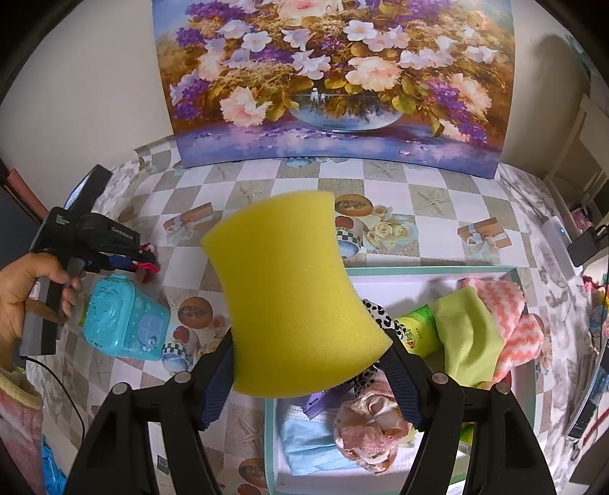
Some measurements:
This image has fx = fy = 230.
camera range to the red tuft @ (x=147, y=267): 261 millimetres
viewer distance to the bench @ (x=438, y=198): 291 millimetres
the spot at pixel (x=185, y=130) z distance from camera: 325 millimetres
